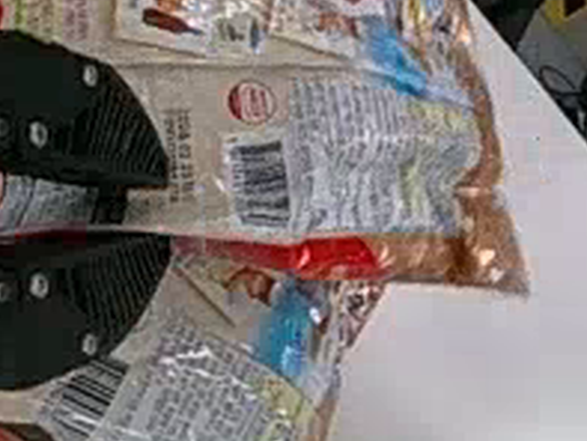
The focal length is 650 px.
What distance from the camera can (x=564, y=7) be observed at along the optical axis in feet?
6.710

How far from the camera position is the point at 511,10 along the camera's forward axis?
1.352 meters

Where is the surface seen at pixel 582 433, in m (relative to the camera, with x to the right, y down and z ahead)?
(0.228, 0.169, 0.490)

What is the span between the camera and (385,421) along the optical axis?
39.7 centimetres

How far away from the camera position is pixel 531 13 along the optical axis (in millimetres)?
2067

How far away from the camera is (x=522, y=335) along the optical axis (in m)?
0.477

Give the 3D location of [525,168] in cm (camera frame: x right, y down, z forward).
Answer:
(19.1, -4.3, 51.3)

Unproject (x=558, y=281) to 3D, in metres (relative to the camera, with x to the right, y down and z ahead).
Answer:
(0.214, 0.050, 0.502)

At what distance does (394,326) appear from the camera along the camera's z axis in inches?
16.51

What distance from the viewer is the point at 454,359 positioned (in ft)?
1.441

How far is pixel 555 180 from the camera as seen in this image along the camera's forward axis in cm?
53.5

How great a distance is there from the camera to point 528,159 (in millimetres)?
519
